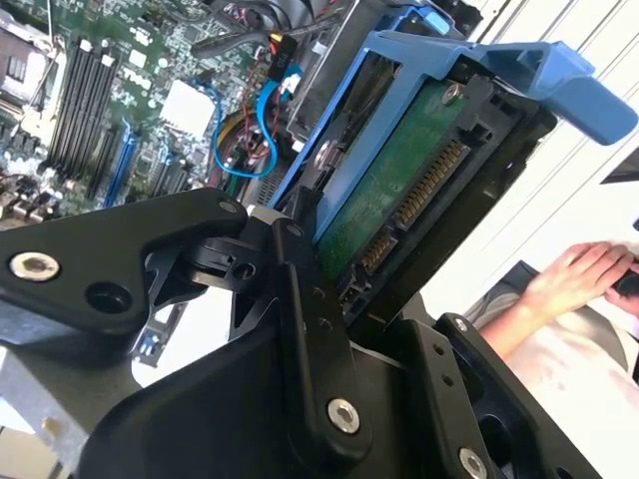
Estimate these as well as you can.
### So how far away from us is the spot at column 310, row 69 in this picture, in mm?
314 millimetres.

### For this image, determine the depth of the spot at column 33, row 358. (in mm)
63 millimetres.

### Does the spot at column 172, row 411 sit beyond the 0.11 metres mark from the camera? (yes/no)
No.

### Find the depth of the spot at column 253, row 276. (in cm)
11 centimetres.

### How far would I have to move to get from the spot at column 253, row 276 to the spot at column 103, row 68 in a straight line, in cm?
37 centimetres.

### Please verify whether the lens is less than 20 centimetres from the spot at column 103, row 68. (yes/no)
No.

